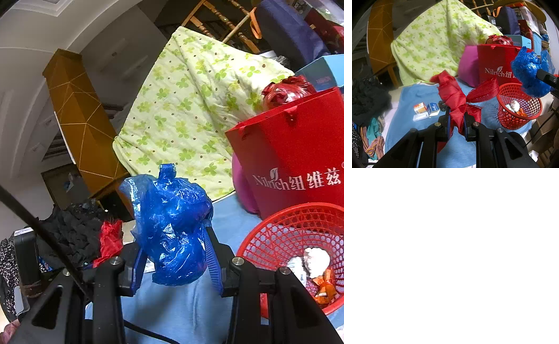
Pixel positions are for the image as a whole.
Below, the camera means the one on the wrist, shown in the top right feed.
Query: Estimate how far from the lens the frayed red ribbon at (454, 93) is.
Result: 0.114 metres
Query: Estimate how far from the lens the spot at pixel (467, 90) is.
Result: 0.610 metres
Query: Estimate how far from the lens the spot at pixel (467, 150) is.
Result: 0.232 metres
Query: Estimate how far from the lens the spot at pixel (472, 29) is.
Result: 0.619 metres
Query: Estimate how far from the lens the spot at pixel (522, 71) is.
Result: 0.101 metres
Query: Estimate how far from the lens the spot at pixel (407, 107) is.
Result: 0.571 metres
